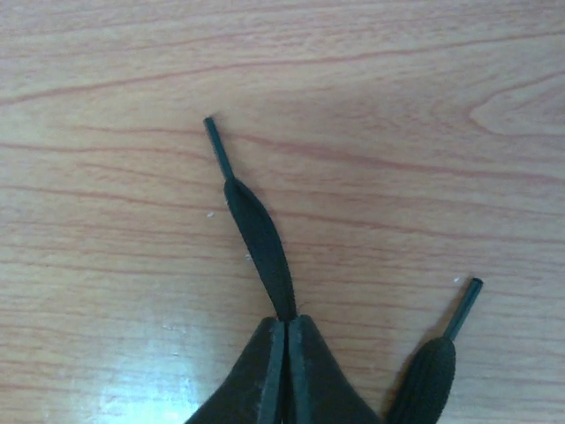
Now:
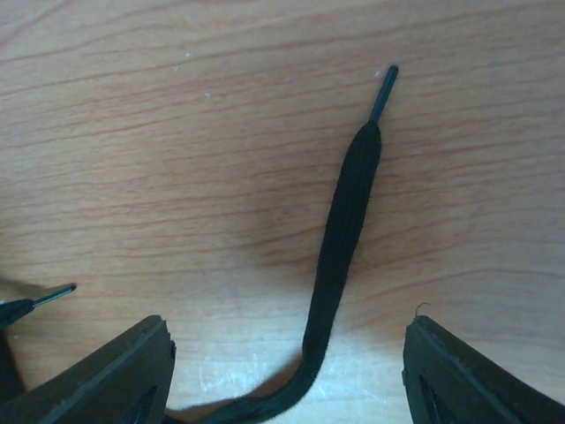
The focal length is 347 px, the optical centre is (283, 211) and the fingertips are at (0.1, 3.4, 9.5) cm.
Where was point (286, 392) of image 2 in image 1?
out of view
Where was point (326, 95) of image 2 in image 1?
[395, 291]
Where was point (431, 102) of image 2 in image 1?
[509, 324]
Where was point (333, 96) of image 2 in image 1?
[403, 294]
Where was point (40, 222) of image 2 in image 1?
out of view
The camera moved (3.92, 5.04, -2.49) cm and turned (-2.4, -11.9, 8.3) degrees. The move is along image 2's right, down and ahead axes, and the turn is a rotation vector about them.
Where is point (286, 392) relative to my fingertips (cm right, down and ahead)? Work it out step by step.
Match in image 1: out of view, so can't triangulate
Depth ≈ 12.3 cm
Right of the camera = (x - centre x) × depth / focal length = (286 - 283) × 12.3 / 347 = 0.1 cm
Down from the camera = (y - centre y) × depth / focal length = (392 - 211) × 12.3 / 347 = 6.4 cm
Offset = (right, down, depth) - fingertips = (0.1, 6.4, 12.3) - (0.1, 3.4, 9.5) = (0.0, 3.0, 2.8) cm
If I closed now, would that point be between the fingertips? no
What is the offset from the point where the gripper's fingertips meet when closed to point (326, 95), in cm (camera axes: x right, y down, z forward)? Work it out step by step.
Match in image 1: (395, 291)
Lens distortion: small
Corrected for the turn = (395, 291) rotated by (2.4, 11.9, -8.3) degrees = (491, 259)
Disparity in x = 491 - 326 = 165 px
Pixels from centre = 491 - 283 = 208 px
Depth = (focal length × move right - pixels from centre × move ahead) / disparity = (347 × 3.92 - 208 × (-2.49)) / 165 = (1360.24 - (-517.92)) / 165 = 1878.16 / 165 = 11.4 cm
Right of the camera = (x - centre x) × depth / focal length = (326 - 283) × 11.4 / 347 = 1.4 cm
Down from the camera = (y - centre y) × depth / focal length = (95 - 211) × 11.4 / 347 = -3.8 cm
Offset = (right, down, depth) - fingertips = (1.4, -3.8, 11.4) - (0.1, 3.4, 9.5) = (1.3, -7.2, 1.9) cm
If I closed now, would that point be between the fingertips? no
